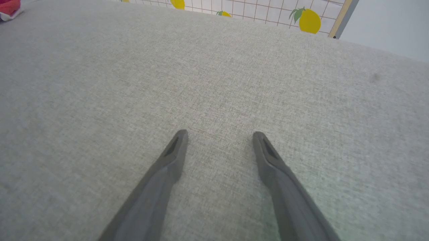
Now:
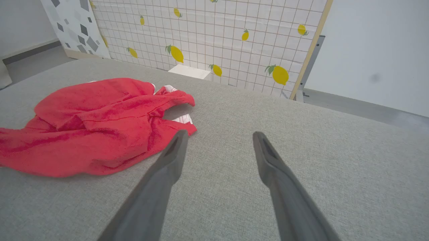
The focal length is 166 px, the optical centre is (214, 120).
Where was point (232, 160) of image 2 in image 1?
[235, 136]
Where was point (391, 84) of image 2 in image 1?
out of view
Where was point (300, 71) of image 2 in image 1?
[337, 16]
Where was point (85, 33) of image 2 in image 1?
out of view
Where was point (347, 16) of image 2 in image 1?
out of view
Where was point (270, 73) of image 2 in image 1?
[296, 20]
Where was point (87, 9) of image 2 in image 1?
out of view
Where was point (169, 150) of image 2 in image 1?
on the gripper
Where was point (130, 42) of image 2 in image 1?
out of view
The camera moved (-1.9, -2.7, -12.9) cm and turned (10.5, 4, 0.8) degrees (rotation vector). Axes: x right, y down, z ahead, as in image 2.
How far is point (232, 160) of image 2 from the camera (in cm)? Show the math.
Same point in image 1: (235, 136)
Lens distortion: small
Without the rotation = (235, 136) rotated by (-10.5, -4, -0.8) degrees = (224, 167)
Shift in x = 224 - 232 = -8 px, too small to triangulate
Depth ≈ 23.3 cm
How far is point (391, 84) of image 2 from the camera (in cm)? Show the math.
Same point in image 1: out of view, so can't triangulate
Depth ≈ 80.1 cm
